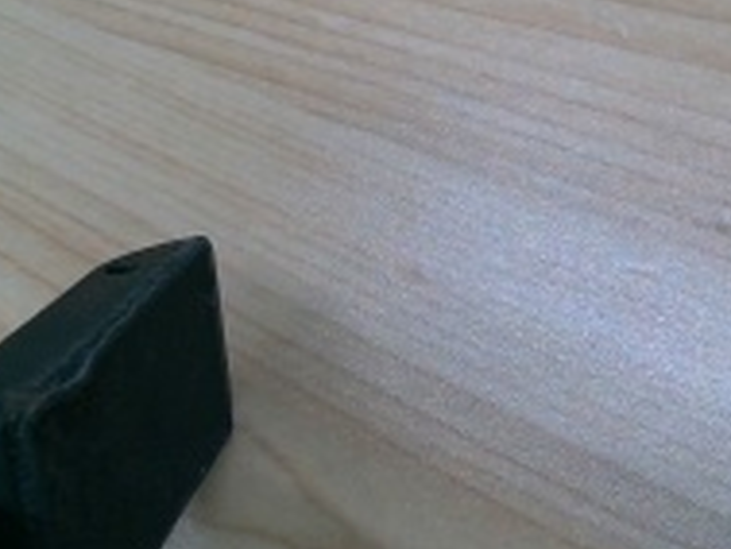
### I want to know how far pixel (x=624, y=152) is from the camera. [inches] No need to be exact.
4 inches

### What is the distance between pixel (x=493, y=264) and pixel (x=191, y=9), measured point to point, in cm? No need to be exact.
6 centimeters

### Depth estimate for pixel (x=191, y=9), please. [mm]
134 millimeters

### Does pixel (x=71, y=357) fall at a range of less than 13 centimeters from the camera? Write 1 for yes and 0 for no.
1

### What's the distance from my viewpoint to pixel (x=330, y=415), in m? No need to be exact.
0.10 meters

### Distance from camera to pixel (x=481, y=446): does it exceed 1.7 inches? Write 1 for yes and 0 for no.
1

